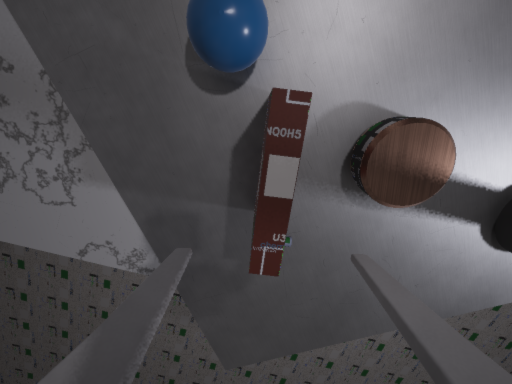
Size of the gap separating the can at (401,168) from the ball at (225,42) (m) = 0.121
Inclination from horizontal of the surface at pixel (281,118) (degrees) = 0
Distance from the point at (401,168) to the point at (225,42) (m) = 0.182
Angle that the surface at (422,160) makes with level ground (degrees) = 0
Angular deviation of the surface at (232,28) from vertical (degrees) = 69
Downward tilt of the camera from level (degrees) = 70
